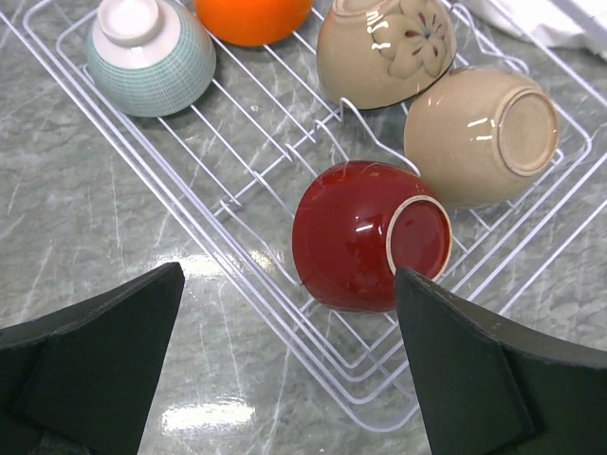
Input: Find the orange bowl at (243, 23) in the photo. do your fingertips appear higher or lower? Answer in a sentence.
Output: In the photo, the fingertips appear lower than the orange bowl at (243, 23).
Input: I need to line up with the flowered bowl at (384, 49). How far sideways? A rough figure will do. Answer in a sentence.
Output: For the fingers to line up with the flowered bowl at (384, 49), the hand should shift 6 cm to the right.
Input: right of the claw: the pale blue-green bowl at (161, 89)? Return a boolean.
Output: False
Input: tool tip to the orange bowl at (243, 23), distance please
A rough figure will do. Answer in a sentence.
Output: The separation between the fingertips and the orange bowl at (243, 23) measures 27 cm.
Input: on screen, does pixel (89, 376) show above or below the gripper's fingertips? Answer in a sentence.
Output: Pixel (89, 376) appears below the gripper's fingertips in the picture.
